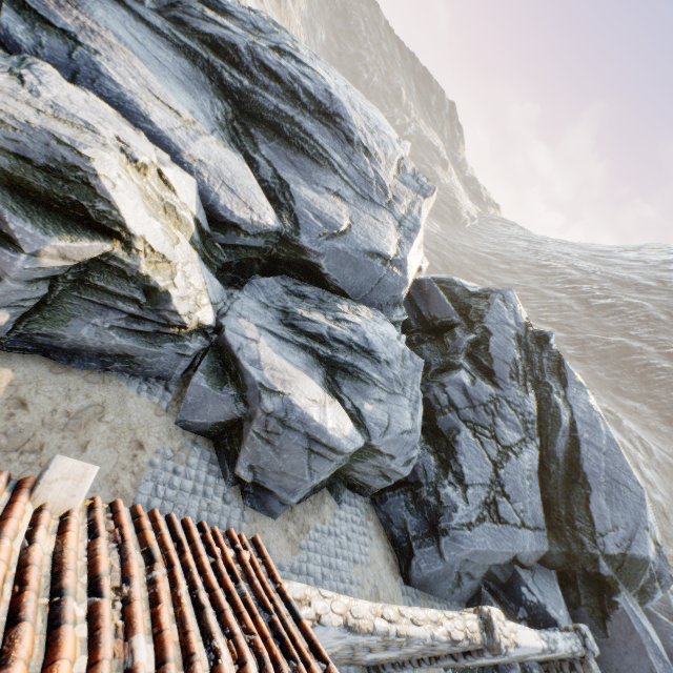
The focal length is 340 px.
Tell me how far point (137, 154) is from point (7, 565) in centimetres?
625

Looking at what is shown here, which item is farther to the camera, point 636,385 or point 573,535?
point 636,385

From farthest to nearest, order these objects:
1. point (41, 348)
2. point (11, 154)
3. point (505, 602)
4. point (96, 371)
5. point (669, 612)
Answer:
point (669, 612) > point (505, 602) > point (96, 371) > point (41, 348) > point (11, 154)

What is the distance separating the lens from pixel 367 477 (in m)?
9.95

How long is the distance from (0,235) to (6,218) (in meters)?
0.27

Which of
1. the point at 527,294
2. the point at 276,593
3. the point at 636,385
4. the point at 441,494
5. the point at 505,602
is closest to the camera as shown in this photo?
the point at 276,593

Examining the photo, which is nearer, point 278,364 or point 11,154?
point 11,154

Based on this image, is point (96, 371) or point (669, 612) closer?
point (96, 371)

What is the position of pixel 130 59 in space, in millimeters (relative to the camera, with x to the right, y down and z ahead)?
(-5293, -7134, 8664)

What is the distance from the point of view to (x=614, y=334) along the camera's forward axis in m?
69.3

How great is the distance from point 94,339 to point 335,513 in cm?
748

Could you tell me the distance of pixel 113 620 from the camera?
212 centimetres

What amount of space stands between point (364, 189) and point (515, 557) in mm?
13851

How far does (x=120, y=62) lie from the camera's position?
8281 mm

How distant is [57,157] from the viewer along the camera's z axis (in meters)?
4.86

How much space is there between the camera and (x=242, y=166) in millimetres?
9883

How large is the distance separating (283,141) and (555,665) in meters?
18.7

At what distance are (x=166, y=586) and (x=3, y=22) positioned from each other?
35.3 ft

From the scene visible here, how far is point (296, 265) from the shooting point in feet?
36.1

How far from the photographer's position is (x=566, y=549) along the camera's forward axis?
1182 centimetres

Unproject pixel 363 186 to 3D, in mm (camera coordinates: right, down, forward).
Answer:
(1040, -5813, 13055)

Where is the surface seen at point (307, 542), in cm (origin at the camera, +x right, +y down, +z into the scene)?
(-72, 508, 832)

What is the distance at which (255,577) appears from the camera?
325 centimetres
